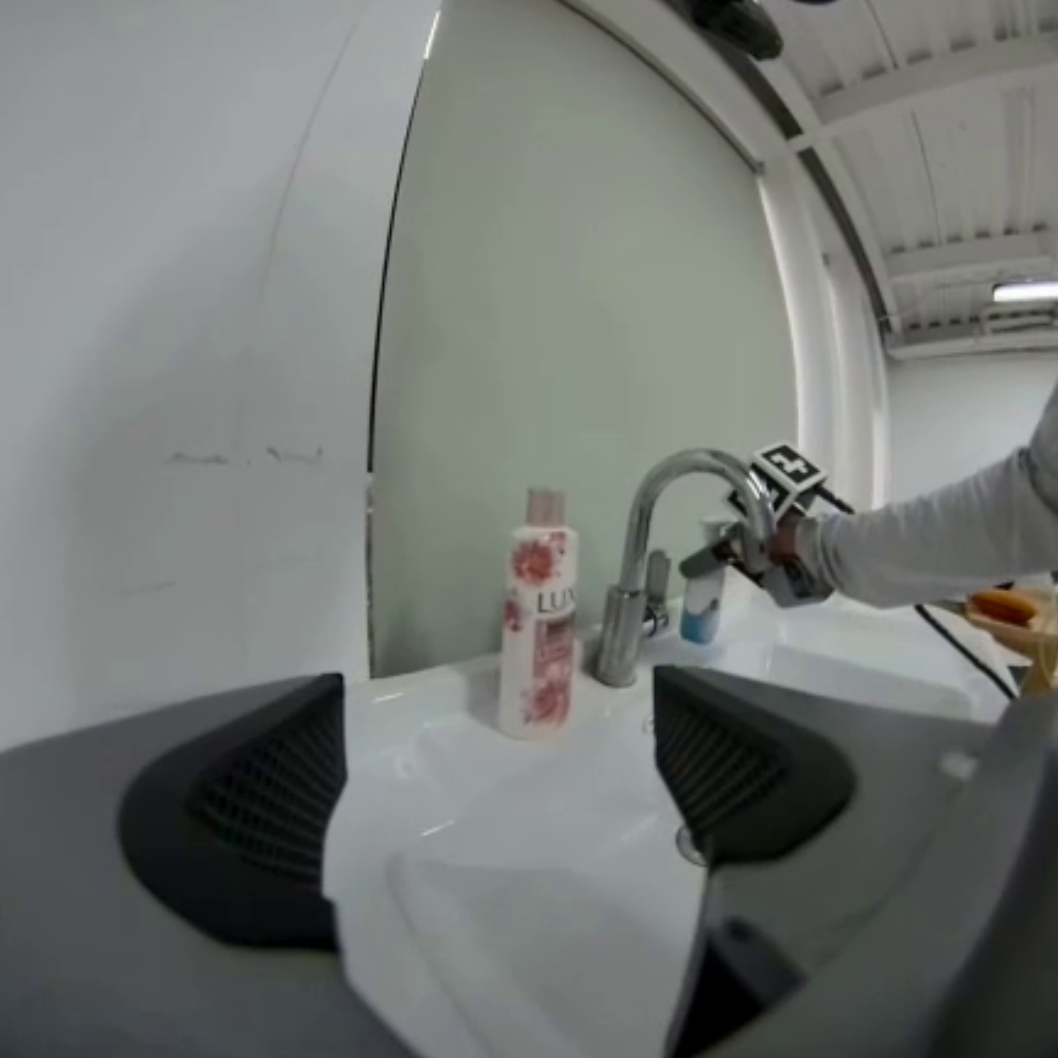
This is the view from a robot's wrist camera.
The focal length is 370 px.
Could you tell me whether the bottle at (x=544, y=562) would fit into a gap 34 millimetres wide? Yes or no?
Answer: no
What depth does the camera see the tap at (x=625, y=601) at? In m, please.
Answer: 0.366 metres
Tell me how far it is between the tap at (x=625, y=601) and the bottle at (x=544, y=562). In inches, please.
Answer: 5.8 inches
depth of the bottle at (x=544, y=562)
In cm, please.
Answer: 27.4 centimetres
